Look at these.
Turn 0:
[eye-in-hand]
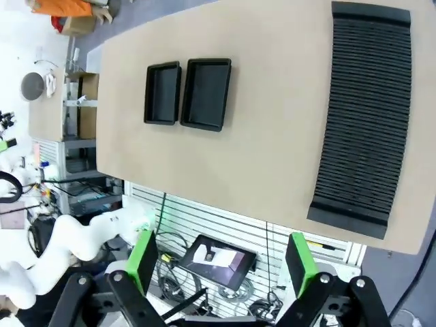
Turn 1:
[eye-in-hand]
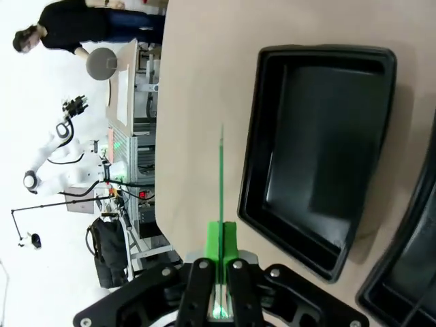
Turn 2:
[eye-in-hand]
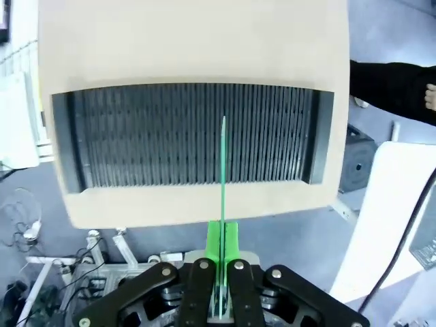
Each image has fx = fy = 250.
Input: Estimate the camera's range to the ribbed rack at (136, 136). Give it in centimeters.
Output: 39.2
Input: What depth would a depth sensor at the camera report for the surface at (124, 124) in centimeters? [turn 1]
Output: 143.5
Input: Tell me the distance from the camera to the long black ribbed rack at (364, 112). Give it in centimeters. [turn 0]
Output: 42.6
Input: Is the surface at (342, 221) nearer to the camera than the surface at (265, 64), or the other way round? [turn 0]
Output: surface at (342, 221)
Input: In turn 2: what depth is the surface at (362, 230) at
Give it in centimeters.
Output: 60.2
